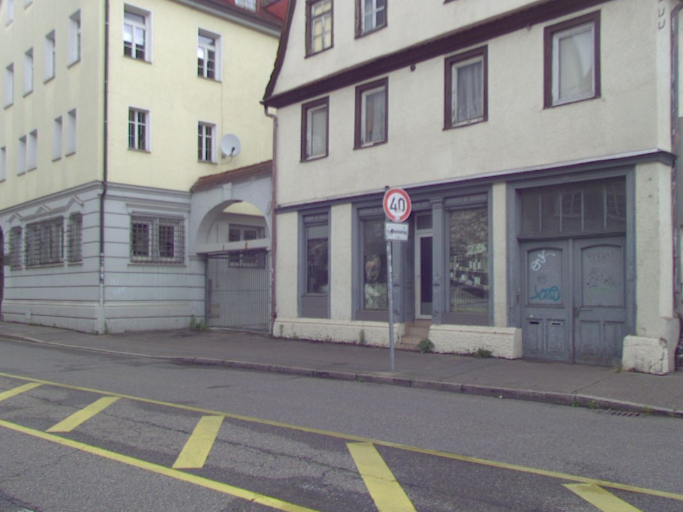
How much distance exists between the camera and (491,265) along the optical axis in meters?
13.0

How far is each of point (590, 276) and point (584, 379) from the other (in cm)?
241

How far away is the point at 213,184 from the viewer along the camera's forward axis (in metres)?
19.8

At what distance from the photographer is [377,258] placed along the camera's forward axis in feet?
50.1

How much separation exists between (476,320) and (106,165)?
12075mm

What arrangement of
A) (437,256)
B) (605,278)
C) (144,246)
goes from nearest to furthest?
(605,278) → (437,256) → (144,246)

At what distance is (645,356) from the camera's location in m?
10.7

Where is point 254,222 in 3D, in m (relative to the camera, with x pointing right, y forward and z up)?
(-3.22, 22.91, 1.20)

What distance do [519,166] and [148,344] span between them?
1026cm

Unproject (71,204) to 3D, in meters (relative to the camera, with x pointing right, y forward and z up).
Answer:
(-8.78, 19.84, 1.62)

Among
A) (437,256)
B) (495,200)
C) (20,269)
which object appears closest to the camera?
(495,200)

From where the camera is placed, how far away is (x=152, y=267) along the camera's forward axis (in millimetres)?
19862

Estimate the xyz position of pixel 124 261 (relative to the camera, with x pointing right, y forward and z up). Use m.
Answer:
(-6.81, 19.17, -0.17)

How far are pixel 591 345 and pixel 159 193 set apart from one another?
13.9 m

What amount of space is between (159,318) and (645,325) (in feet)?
46.8

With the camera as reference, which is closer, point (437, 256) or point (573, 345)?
point (573, 345)

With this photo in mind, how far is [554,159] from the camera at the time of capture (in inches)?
478

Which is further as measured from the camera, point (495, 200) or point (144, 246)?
point (144, 246)

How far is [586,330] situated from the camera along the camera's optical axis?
464 inches

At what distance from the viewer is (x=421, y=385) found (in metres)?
10.0

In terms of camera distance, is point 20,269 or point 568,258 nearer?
point 568,258

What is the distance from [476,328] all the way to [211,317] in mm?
10903

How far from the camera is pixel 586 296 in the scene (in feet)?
38.9
